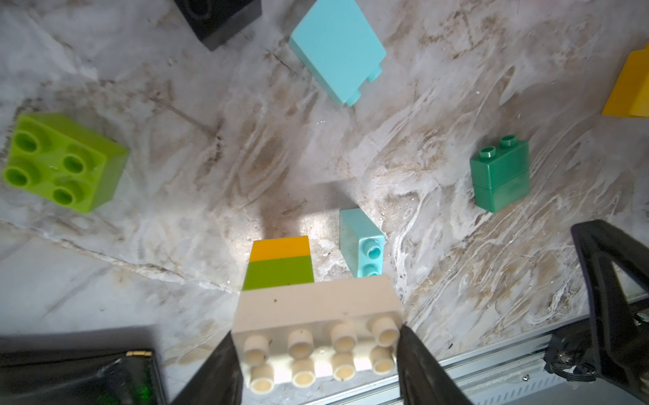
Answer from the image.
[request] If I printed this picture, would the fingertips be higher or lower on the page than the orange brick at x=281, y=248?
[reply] The fingertips are lower in the picture.
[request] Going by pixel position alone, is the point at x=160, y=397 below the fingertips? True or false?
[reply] True.
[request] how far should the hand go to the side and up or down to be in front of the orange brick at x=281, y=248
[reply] Correction is 0.8 in to the left and 0.7 in up.
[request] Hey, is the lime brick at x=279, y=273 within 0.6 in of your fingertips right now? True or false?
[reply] False.
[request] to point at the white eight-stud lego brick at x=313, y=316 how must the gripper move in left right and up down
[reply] 0.1 in to the left and 0.7 in up should do it.
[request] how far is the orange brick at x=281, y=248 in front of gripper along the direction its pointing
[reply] 1.5 in.
